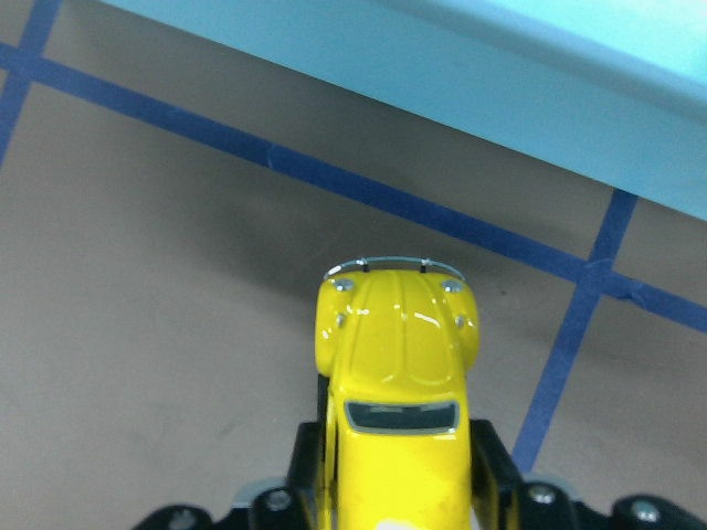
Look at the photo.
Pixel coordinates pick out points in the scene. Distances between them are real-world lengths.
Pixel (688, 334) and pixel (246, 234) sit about 19 cm from each other.
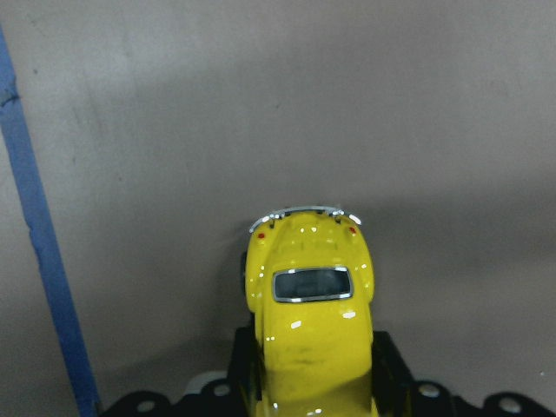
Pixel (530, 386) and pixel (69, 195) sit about 21 cm from each other.
